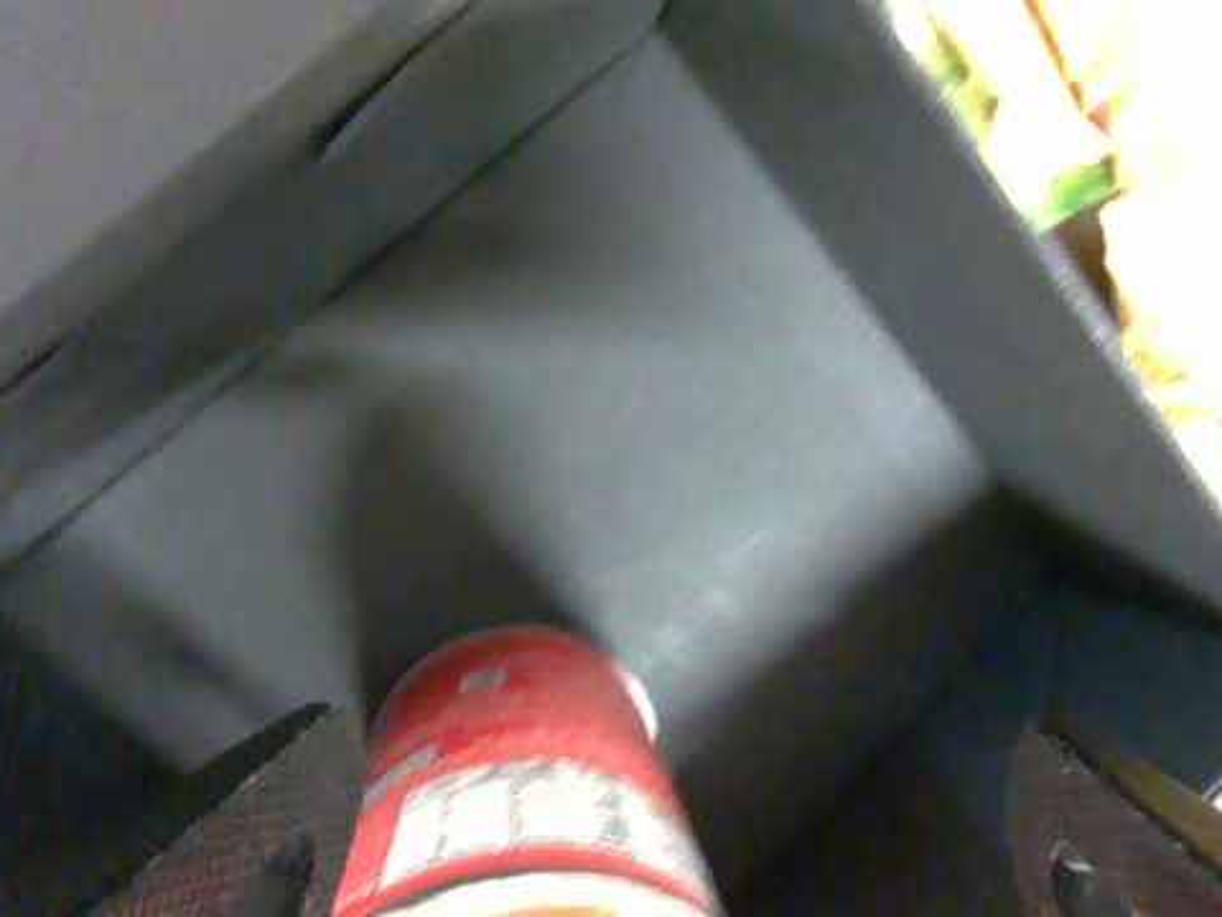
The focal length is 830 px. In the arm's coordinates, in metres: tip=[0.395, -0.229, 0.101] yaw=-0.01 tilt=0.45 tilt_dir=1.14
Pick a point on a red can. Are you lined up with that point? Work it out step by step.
Red can: at (523, 811)
Going straight down, the gripper lands at: (588, 575)
Error right in the picture ≈ -0.016 m
Error up in the picture ≈ -0.017 m
Picture right, in the arm's axes = (cos(yaw), sin(yaw)) = (cos(-0.01), sin(-0.01)) = (1.000, -0.010)
Picture up, in the arm's axes = (-sin(yaw), cos(yaw)) = (0.010, 1.000)
Move = error right * picture right + error up * picture up = -0.016 * (1.000, -0.010) + (-0.017) * (0.010, 1.000) = (-0.016, -0.017) m
Goal = tip + move = (0.395, -0.229) + (-0.016, -0.017) = (0.379, -0.246) m
Distance to move = sqrt((-0.016)^2 + (-0.017)^2) = 0.023 m
Lined up (within 0.02 m)? 0.023 >= 0.02, so no
